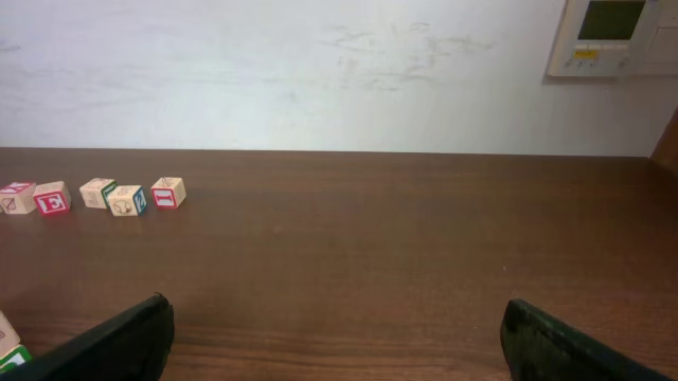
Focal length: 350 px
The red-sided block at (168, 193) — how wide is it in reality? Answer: 42 millimetres
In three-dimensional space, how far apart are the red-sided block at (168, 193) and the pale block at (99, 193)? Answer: 89 millimetres
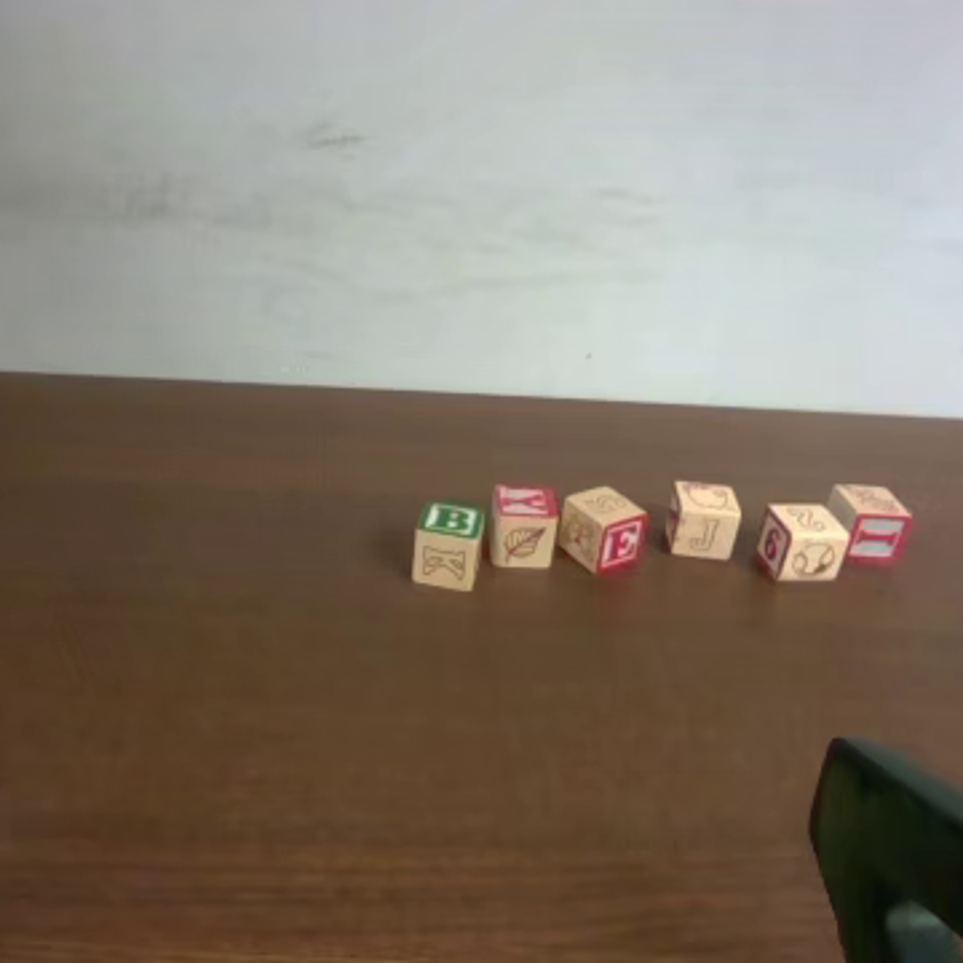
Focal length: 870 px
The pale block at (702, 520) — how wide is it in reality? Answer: 35 millimetres
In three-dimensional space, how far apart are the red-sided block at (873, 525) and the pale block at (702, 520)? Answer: 91 millimetres
